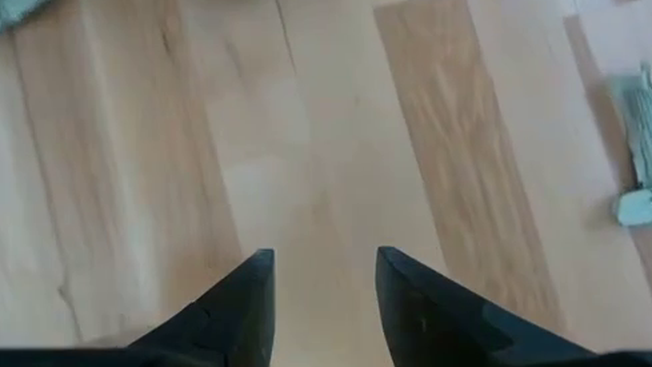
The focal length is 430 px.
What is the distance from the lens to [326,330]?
0.188 metres

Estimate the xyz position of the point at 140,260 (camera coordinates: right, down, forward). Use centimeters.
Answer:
(-8.1, 3.4, 18.1)

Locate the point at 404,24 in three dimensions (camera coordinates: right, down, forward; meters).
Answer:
(0.037, -0.075, 0.210)

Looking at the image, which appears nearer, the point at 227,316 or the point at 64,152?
the point at 227,316

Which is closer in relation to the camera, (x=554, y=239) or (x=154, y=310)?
(x=154, y=310)

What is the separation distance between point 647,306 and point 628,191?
5.4cm

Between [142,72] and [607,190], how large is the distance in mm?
224

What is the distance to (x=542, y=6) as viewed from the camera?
0.723 feet

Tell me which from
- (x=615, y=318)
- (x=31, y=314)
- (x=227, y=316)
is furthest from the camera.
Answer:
(x=615, y=318)

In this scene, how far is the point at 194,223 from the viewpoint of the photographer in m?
0.186

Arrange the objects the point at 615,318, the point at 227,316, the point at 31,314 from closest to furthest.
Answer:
1. the point at 227,316
2. the point at 31,314
3. the point at 615,318

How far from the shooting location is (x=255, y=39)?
199 millimetres

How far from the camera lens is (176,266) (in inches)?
7.20

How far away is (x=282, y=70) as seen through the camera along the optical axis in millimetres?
199

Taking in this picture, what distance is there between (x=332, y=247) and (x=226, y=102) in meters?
0.081

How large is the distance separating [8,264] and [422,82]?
7.95 inches

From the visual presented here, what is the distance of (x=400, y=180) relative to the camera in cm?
20.1

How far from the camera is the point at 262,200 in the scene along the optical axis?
191 millimetres

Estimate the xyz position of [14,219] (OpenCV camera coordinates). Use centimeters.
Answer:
(-13.6, 1.6, 17.6)

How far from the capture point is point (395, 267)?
0.094 m

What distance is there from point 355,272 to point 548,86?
12.9 cm
